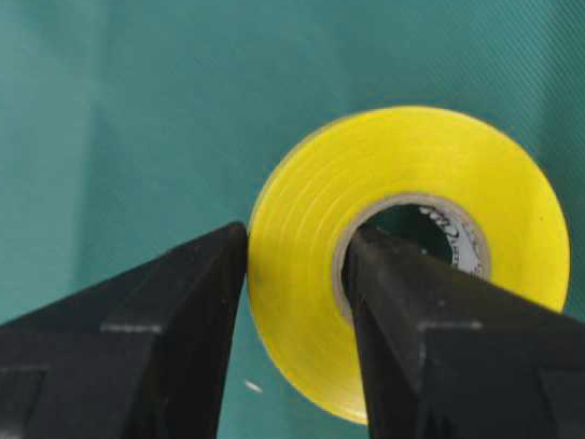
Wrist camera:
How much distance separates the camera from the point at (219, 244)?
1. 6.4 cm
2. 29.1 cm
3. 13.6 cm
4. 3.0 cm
3
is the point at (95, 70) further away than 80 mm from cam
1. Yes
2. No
1
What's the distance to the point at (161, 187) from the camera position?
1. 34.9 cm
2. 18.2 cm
2
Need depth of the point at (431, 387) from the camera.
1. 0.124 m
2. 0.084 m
2
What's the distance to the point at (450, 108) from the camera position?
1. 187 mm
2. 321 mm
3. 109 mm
1
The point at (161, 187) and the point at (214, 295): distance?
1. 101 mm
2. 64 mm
2
